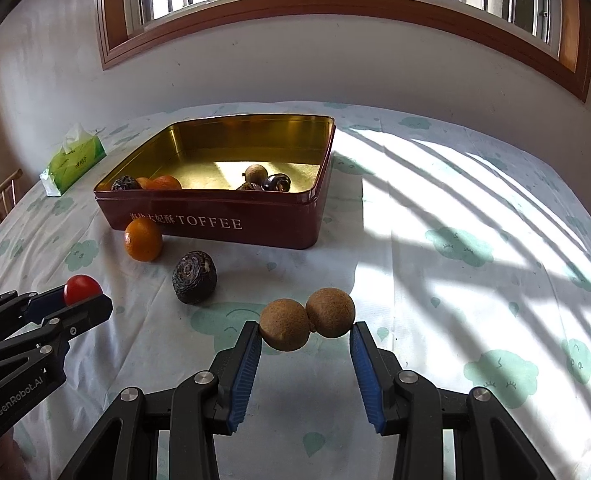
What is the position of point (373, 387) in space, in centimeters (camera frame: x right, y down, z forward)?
(2.6, 4.8, 7.2)

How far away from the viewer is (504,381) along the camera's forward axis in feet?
0.352

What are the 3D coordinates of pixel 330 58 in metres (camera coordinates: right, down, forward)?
(0.078, -0.445, 0.510)

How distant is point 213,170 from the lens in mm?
300

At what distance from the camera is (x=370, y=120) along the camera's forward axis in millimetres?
417

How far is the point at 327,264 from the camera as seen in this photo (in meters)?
0.188

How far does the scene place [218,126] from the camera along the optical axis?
32.1 cm

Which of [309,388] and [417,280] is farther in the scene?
[417,280]

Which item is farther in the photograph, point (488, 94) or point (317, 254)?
point (488, 94)

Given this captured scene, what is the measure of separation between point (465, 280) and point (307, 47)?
24.22 inches

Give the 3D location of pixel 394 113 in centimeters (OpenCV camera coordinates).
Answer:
(19.2, -25.7, 44.2)

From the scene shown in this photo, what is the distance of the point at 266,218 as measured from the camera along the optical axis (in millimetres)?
184

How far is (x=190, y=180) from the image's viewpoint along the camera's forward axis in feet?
0.945

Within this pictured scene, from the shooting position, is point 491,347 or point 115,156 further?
point 115,156

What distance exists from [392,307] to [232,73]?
0.706 m

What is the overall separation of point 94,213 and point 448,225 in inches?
16.29

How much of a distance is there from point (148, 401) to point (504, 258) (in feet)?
0.904

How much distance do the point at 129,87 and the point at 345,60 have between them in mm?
729

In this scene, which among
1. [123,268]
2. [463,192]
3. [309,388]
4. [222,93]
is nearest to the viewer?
[309,388]

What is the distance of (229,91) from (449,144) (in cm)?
57.8

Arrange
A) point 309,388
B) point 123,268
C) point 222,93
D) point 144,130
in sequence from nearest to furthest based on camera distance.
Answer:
1. point 309,388
2. point 123,268
3. point 144,130
4. point 222,93

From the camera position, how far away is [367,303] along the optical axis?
16.3cm

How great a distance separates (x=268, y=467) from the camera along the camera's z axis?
93mm
